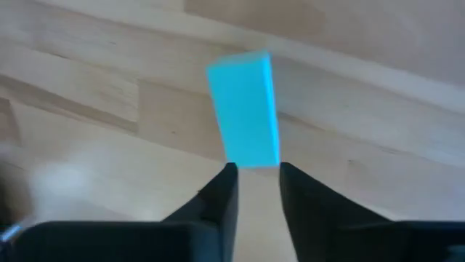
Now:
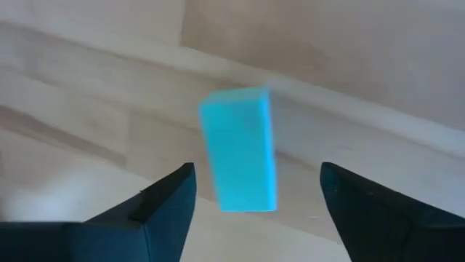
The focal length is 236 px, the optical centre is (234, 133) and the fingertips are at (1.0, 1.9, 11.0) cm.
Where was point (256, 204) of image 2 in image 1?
[262, 160]
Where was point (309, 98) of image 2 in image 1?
[308, 58]
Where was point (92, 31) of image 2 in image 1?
out of view
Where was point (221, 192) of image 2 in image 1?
[230, 152]
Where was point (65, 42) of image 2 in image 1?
[66, 12]
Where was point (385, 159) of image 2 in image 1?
[378, 114]
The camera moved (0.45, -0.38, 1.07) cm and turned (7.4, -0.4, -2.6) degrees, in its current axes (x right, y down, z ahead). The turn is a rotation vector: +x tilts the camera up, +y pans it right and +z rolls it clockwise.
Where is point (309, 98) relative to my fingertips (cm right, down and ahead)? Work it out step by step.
In image 1: (308, 58)
Lens distortion: small
Corrected for the turn = (308, 58) rotated by (-7.4, 0.4, 2.6) degrees = (310, 94)
Shift in y = 94 − 98 = -4 px, too small to triangulate
Estimated depth ≈ 12.8 cm
Right of the camera = (x − centre x) × depth ÷ focal length = (309 − 234) × 12.8 ÷ 236 = 4.1 cm
Down from the camera = (y − centre y) × depth ÷ focal length = (98 − 133) × 12.8 ÷ 236 = -1.9 cm
From the fingertips = (right, down, depth) − fingertips = (4.1, -1.9, 12.8) − (1.0, 1.9, 11.0) = (3.1, -3.8, 1.8) cm
If I closed now, would that point be between the fingertips? no
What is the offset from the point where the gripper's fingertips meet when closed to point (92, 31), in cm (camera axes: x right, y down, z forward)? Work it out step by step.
In image 1: out of view, so can't triangulate
Estimated depth ≈ 13.6 cm
Right of the camera = (x − centre x) × depth ÷ focal length = (92 − 234) × 13.6 ÷ 236 = -8.2 cm
Down from the camera = (y − centre y) × depth ÷ focal length = (31 − 133) × 13.6 ÷ 236 = -5.9 cm
From the fingertips = (right, down, depth) − fingertips = (-8.2, -5.9, 13.6) − (1.0, 1.9, 11.0) = (-9.2, -7.8, 2.6) cm
If I closed now, would that point be between the fingertips? no
